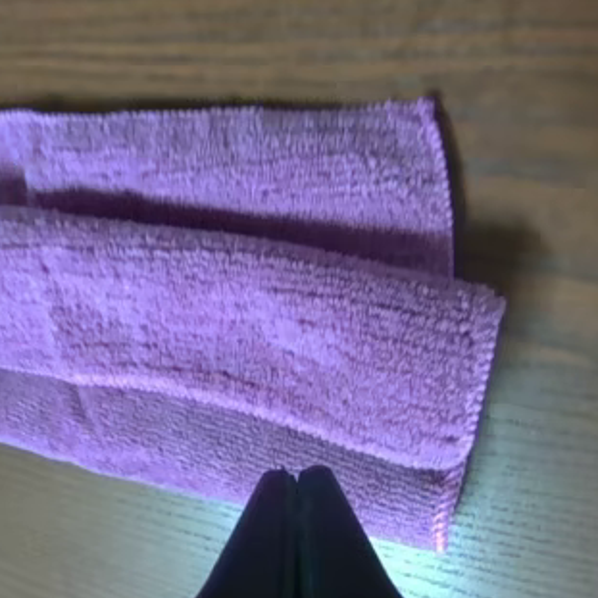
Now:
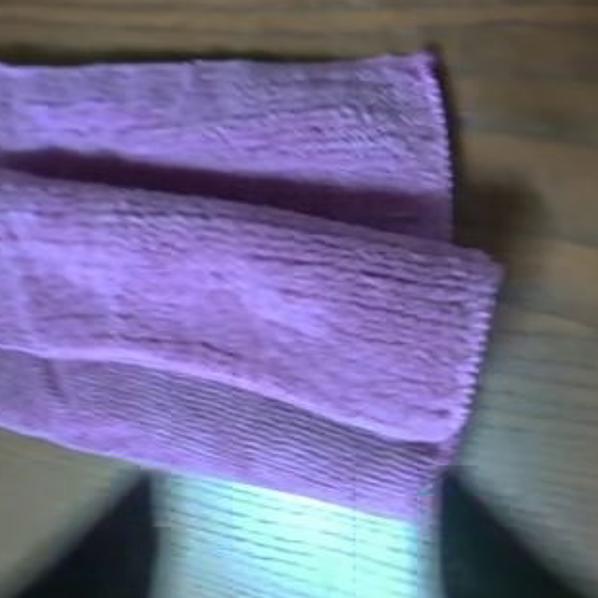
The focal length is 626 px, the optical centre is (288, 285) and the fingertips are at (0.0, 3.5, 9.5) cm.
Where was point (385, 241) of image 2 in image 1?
[395, 275]
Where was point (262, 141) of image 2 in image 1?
[273, 184]
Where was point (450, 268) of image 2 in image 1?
[457, 301]
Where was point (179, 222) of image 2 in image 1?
[203, 256]
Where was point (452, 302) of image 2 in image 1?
[459, 334]
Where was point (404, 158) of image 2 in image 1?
[407, 200]
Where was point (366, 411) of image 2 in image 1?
[377, 438]
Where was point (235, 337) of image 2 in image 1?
[253, 366]
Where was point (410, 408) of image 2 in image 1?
[419, 435]
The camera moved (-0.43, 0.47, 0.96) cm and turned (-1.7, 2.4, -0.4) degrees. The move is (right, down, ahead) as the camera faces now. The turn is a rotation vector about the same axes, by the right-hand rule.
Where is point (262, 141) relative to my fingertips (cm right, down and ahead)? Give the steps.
In image 1: (273, 184)
Lens distortion: small
Without the rotation = (273, 184) rotated by (1.7, -2.4, 0.4) degrees = (247, 164)
Parallax in y = 164 - 141 = 23 px
Pixels from centre = 164 - 285 = -121 px
Depth = (focal length * move down - pixels from centre * move ahead) / parallax = (626 * 0.47 - (-121) * 0.96) / 23 = (294.22 - (-116.16)) / 23 = 410.38 / 23 = 17.8 cm
Right of the camera = (x - centre x) * depth / focal length = (262 - 288) * 17.8 / 626 = -0.7 cm
Down from the camera = (y - centre y) * depth / focal length = (141 - 285) * 17.8 / 626 = -4.1 cm
Offset = (right, down, depth) - fingertips = (-0.7, -4.1, 17.8) - (0.0, 3.5, 9.5) = (-0.7, -7.6, 8.3) cm
Between the fingers? no
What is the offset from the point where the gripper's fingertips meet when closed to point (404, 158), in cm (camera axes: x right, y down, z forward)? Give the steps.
In image 1: (407, 200)
Lens distortion: small
Without the rotation = (407, 200) rotated by (1.7, -2.4, 0.4) degrees = (381, 182)
Parallax in y = 182 - 158 = 24 px
Pixels from centre = 182 - 285 = -103 px
Depth = (focal length * move down - pixels from centre * move ahead) / parallax = (626 * 0.47 - (-103) * 0.96) / 24 = (294.22 - (-98.88)) / 24 = 393.1 / 24 = 16.4 cm
Right of the camera = (x - centre x) * depth / focal length = (404 - 288) * 16.4 / 626 = 3.0 cm
Down from the camera = (y - centre y) * depth / focal length = (158 - 285) * 16.4 / 626 = -3.3 cm
Offset = (right, down, depth) - fingertips = (3.0, -3.3, 16.4) - (0.0, 3.5, 9.5) = (3.0, -6.8, 6.9) cm
Between the fingers? no
